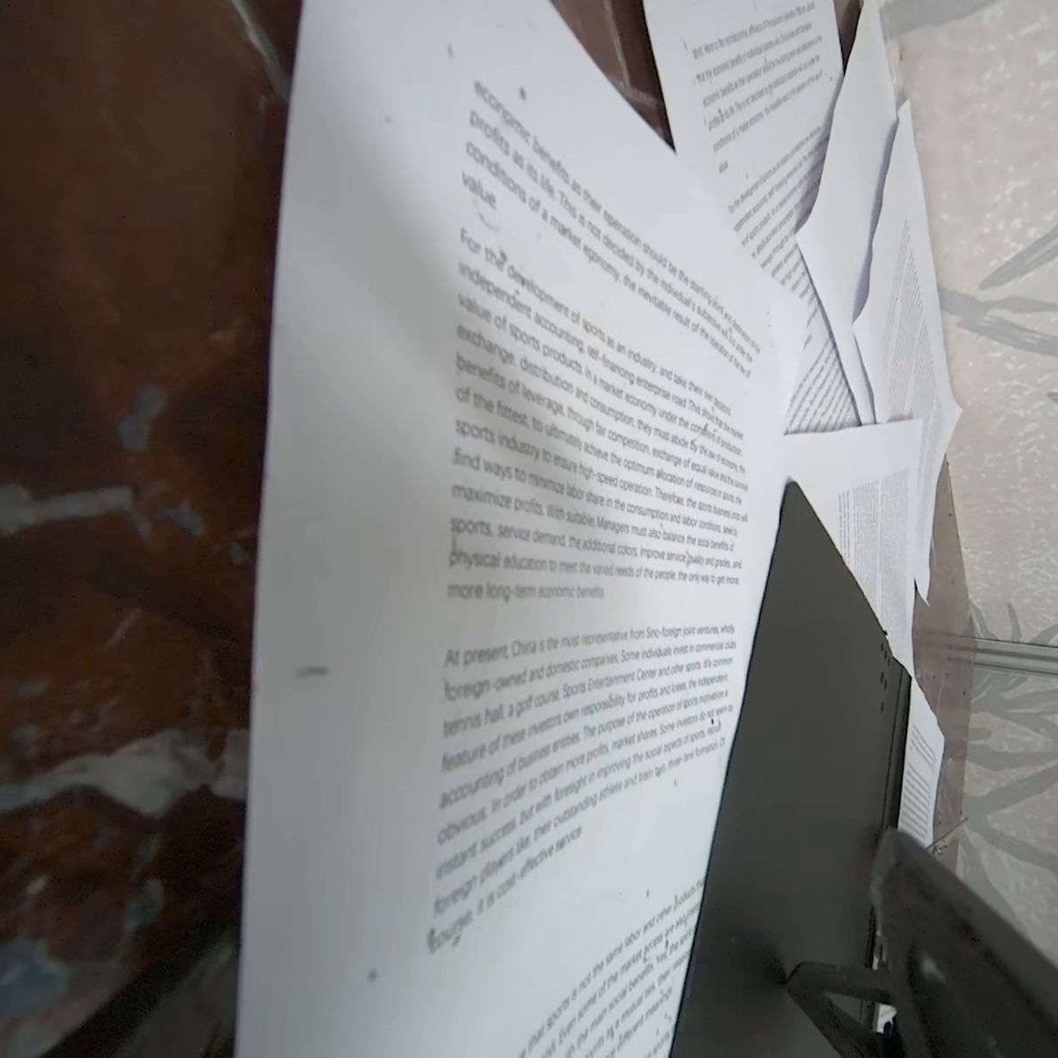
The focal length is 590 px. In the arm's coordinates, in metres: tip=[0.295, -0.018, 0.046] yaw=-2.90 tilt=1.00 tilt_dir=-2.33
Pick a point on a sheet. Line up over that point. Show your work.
Sheet: pixel (528, 472)
Going straight down, the gripper lands at: (444, 806)
Offset right in the image ≈ 0.023 m
Offset up in the image ≈ 0.062 m
Image right, in the arm's axes = (cos(yaw), sin(yaw)) = (cos(-2.90), sin(-2.90)) = (-0.971, -0.239)
Image up, in the arm's axes = (-sin(yaw), cos(yaw)) = (0.239, -0.971)
Move = offset right · image right + offset up · image up = 0.023 · (-0.971, -0.239) + 0.062 · (0.239, -0.971) = (-0.008, -0.066) m
Goal = tip + move = (0.295, -0.018) + (-0.008, -0.066) = (0.287, -0.084) m
Distance to move = √((-0.008)² + (-0.066)²) = 0.066 m
Already lined up (within 0.02 m)? 0.066 ≥ 0.02, so no
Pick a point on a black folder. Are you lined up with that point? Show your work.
Black folder: pixel (810, 799)
Going straight down, the gripper lands at: (444, 806)
Offset right in the image ≈ 0.219 m
Offset up in the image ≈ -0.073 m
Image right, in the arm's axes = (cos(yaw), sin(yaw)) = (cos(-2.90), sin(-2.90)) = (-0.971, -0.239)
Image up, in the arm's axes = (-sin(yaw), cos(yaw)) = (0.239, -0.971)
Move = offset right · image right + offset up · image up = 0.219 · (-0.971, -0.239) + (-0.073) · (0.239, -0.971) = (-0.230, 0.019) m
Goal = tip + move = (0.295, -0.018) + (-0.230, 0.019) = (0.065, 0.001) m
Distance to move = √((-0.230)² + 0.019²) = 0.231 m
Lined up (within 0.02 m)? 0.231 ≥ 0.02, so no
